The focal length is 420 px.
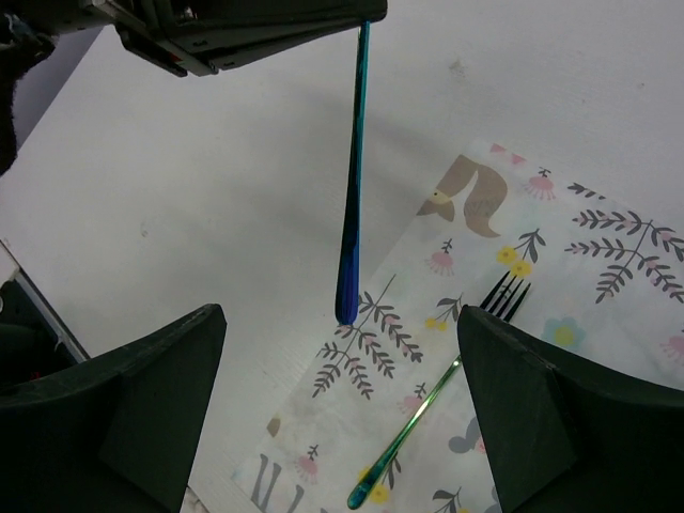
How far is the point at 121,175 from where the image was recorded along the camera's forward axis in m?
0.490

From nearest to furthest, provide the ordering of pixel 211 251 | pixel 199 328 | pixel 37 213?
pixel 199 328 < pixel 211 251 < pixel 37 213

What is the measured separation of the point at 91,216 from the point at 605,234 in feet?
1.705

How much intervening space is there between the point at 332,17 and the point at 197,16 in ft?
0.166

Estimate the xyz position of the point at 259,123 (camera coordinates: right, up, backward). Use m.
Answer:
(-0.082, 0.136, -0.434)

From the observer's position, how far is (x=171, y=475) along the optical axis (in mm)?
105

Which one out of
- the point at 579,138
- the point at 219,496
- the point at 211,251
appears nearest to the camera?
the point at 579,138

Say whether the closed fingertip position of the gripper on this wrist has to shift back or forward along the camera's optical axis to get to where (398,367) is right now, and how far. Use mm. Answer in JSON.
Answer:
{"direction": "forward", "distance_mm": 175}

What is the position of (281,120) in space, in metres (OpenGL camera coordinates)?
(-0.057, 0.136, -0.424)

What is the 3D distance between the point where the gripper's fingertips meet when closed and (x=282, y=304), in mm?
231

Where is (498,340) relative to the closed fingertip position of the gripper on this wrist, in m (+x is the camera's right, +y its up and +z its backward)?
(0.041, -0.001, 0.041)

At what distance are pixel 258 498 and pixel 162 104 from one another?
1.412 ft

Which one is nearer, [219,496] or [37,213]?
[219,496]

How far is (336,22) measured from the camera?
16.4cm

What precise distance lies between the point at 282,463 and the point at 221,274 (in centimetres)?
17.7

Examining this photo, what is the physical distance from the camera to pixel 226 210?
422 millimetres

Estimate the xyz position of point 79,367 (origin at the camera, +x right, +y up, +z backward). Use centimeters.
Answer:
(-5.7, -2.5, -9.2)

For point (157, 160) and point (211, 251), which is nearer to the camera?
point (211, 251)

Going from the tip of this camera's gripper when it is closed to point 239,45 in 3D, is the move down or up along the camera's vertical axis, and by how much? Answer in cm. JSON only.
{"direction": "up", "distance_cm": 10.6}

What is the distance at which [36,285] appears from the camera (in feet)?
1.630

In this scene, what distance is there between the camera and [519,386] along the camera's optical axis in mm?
95

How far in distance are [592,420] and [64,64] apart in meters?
0.731

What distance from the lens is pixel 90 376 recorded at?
8.4cm

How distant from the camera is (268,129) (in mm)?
427

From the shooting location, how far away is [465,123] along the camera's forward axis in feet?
1.162

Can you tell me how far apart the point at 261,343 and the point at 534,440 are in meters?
0.306
